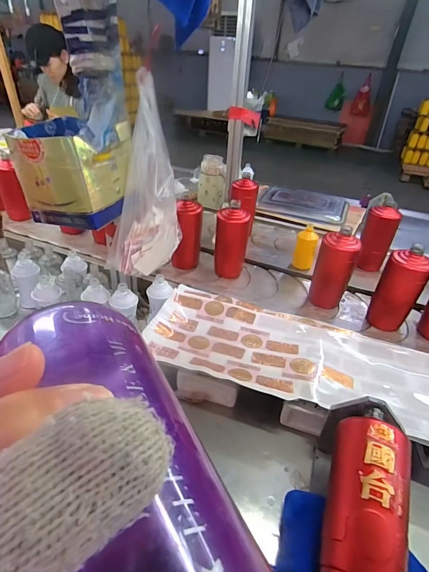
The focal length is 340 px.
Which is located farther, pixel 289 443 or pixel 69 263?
pixel 69 263

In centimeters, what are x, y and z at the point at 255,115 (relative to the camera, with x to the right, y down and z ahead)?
(13.8, -57.2, 112.9)

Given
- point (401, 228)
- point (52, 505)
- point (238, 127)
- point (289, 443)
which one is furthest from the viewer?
point (401, 228)

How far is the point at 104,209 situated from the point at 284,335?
1.319 feet

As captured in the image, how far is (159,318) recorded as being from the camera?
2.194 feet

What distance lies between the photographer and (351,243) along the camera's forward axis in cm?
71.3

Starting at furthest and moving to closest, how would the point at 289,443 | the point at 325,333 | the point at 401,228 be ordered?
the point at 401,228 → the point at 325,333 → the point at 289,443

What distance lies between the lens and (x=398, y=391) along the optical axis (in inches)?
22.25

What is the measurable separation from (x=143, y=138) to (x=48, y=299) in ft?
1.208

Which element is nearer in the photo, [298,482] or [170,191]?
[298,482]

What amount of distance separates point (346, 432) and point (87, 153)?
1.666ft

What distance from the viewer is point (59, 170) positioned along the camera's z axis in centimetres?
47.8

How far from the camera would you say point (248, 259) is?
3.053ft

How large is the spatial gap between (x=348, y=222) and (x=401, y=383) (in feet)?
2.390

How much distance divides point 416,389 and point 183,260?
1.954 ft

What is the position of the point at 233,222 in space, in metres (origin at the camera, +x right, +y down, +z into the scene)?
(0.044, -0.151, 0.802)

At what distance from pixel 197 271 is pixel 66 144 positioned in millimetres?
503

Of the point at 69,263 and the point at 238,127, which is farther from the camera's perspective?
the point at 238,127

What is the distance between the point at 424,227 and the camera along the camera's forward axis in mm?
1272

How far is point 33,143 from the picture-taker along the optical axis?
453 millimetres

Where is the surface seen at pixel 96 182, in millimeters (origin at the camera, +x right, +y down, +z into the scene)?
(-173, -151, 496)

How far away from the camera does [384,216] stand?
88.1 centimetres

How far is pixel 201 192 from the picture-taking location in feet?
4.305
